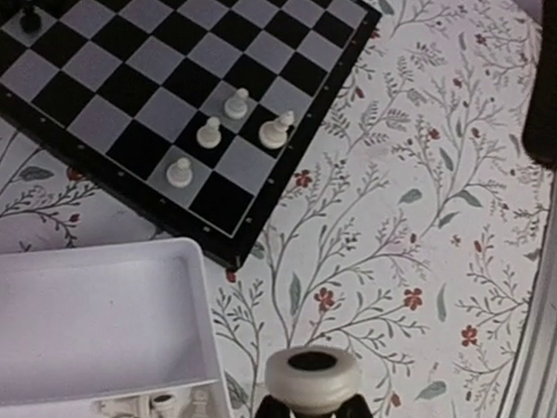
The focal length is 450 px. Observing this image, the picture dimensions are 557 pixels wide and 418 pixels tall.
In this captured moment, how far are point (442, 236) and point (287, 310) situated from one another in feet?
0.49

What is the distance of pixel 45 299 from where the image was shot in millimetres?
243

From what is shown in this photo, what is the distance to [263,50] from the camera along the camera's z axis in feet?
1.09

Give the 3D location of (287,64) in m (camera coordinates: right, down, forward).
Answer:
(0.006, -0.111, 0.334)

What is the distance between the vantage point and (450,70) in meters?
0.42

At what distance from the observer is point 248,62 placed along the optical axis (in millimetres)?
323

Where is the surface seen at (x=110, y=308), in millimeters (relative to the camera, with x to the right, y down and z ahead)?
(-101, 60, 254)

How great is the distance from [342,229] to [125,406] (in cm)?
19.1

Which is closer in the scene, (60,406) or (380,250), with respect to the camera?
(60,406)

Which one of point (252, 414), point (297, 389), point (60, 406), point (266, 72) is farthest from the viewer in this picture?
point (266, 72)

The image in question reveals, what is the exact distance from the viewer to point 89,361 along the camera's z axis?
24.1 centimetres

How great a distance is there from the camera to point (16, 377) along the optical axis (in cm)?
22.2

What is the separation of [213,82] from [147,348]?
183 mm

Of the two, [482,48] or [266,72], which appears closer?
[266,72]

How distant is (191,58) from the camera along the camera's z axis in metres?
0.31

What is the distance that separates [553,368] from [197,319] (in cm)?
32.7

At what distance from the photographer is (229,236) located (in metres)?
0.28
